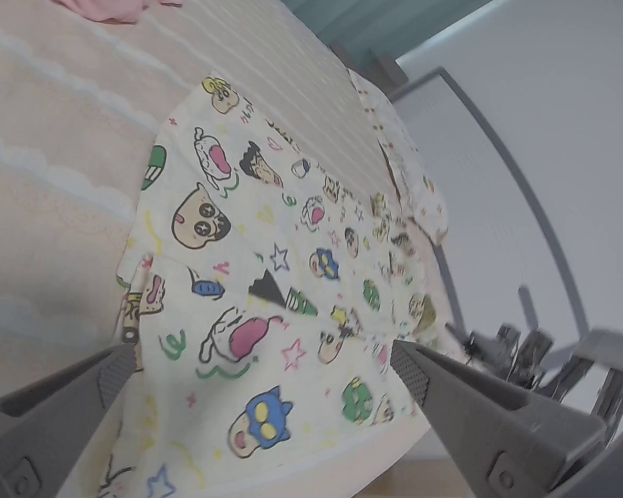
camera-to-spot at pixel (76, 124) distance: 11.8 centimetres.
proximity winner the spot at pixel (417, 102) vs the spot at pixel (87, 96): The spot at pixel (87, 96).
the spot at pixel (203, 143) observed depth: 20.6 centimetres.
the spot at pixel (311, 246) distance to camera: 30.2 centimetres.
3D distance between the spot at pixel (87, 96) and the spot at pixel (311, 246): 25.1 centimetres.
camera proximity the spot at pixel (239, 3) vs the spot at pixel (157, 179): The spot at pixel (157, 179).
